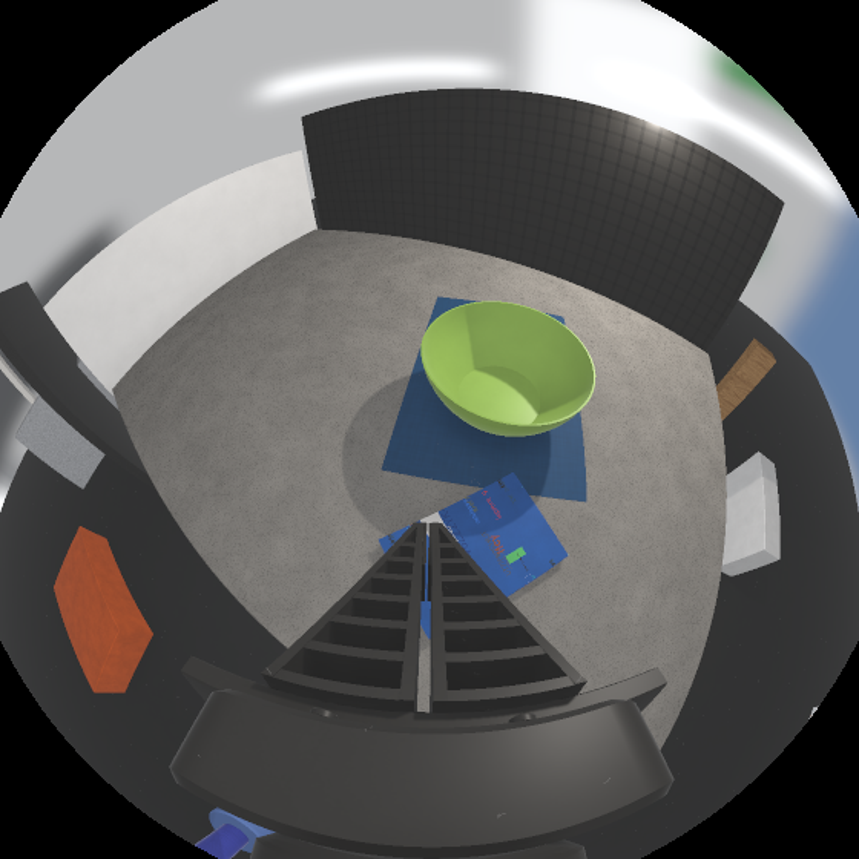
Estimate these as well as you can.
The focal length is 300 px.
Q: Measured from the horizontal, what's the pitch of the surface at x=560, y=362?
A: 61 deg
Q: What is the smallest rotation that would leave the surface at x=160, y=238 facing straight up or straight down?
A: 90 deg
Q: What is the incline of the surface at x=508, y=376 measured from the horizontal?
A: 2 deg
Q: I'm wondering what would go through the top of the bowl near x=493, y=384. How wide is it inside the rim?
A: 215mm
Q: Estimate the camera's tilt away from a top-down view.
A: 33 deg
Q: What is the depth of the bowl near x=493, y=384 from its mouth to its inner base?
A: 88mm
